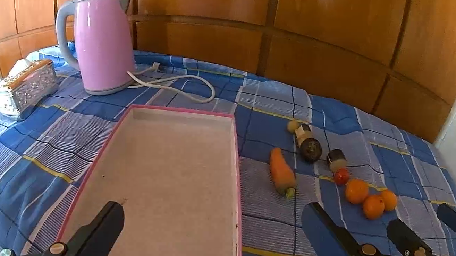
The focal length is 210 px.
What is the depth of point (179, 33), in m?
0.540
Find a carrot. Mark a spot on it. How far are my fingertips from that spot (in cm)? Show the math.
Where the fingertips would meet: pixel (211, 195), depth ≈ 13.1 cm
Carrot: pixel (281, 171), depth ≈ 29.5 cm
Ahead = object depth - fingertip depth = 29.5 - 13.1 = 16.4 cm
Right of the fingertips ≈ 10.0 cm
Down from the fingertips ≈ 1.1 cm
Straight-line distance = sqrt(ahead^2 + right^2 + down^2) = sqrt(16.4^2 + 10.0^2 + 1.1^2) = 19.2 cm
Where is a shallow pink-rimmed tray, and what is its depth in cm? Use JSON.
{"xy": [234, 176], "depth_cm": 27.1}
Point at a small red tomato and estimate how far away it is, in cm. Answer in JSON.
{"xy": [342, 176], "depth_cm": 30.4}
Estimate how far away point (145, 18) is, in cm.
53.1
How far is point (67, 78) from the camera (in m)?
0.529
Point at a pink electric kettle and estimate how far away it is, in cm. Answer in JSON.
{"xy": [102, 44], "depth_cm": 39.1}
